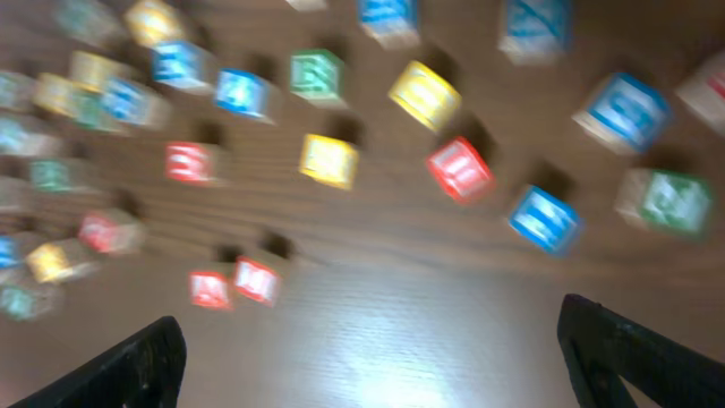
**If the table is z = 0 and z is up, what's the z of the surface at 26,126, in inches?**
0.7 in

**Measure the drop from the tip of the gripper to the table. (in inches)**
7.8 in

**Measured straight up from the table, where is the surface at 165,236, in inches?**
0.0 in

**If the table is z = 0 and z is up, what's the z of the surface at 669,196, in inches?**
1.2 in

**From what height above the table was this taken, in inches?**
11.3 in

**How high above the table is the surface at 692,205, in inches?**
1.2 in

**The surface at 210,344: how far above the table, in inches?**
0.0 in

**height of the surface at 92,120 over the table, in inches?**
1.2 in

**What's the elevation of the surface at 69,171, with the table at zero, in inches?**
0.8 in

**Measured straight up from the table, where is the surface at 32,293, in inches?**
0.8 in

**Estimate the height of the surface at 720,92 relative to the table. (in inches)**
1.2 in

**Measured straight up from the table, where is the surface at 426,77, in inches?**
1.2 in

